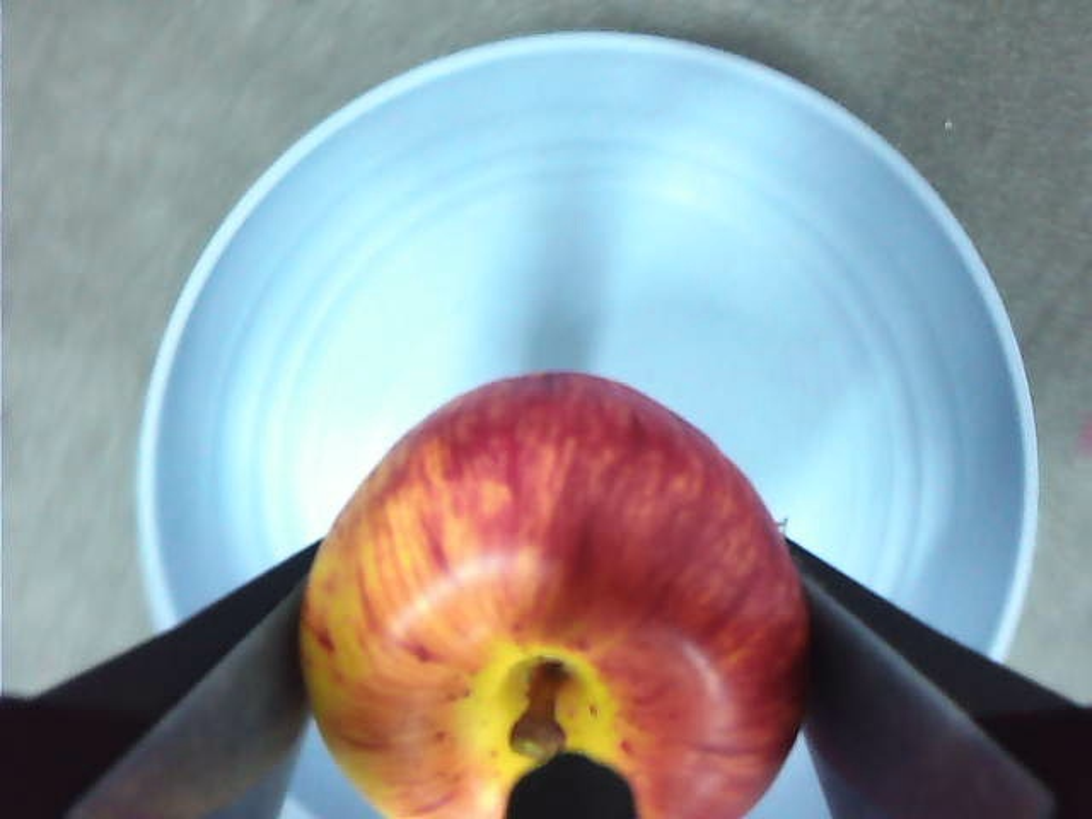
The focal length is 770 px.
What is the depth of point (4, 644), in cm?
19.9
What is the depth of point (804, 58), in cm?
19.3
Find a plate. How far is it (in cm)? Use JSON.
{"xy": [598, 222], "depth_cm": 19.3}
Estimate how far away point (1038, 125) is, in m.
0.196
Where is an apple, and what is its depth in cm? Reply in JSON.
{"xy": [557, 596], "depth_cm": 8.6}
